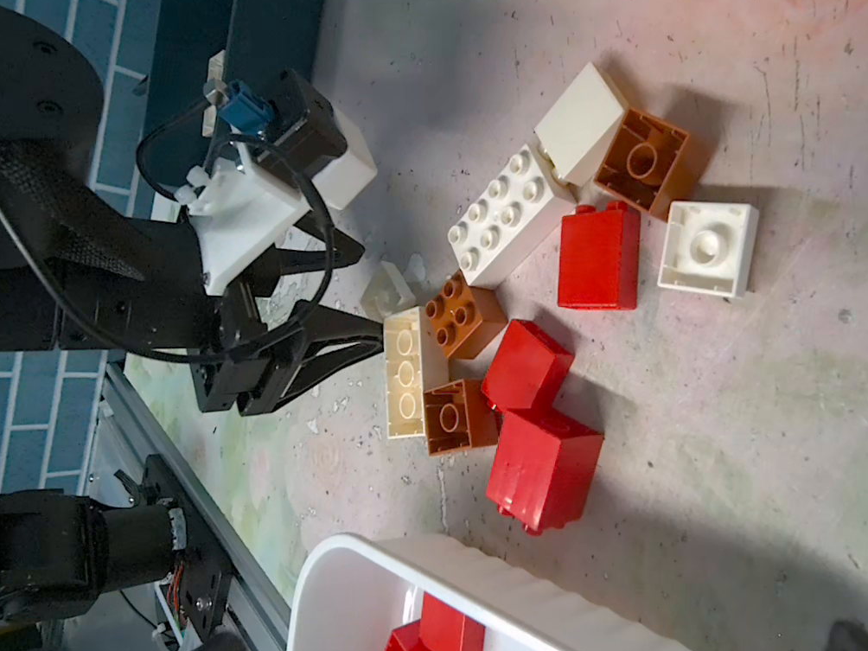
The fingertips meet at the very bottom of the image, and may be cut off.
1. Which way, and how far, should the hand shift sideways to be centered on the cream oblong plastic brick at column 507, row 222?
Should be 0.6 centimeters left.
2. Along the approach direction, how far must the gripper still advance to reach the cream oblong plastic brick at column 507, row 222?
21.1 centimeters along the approach axis.
3. Looking at the image, does the red lego at column 548, row 449 sit to the right of the end effector? Reply YES or NO.
YES.
4. if the hand moves 6 centimeters straight ahead, does it still fall short of the red lego at column 548, row 449
Reply YES or NO.
YES.
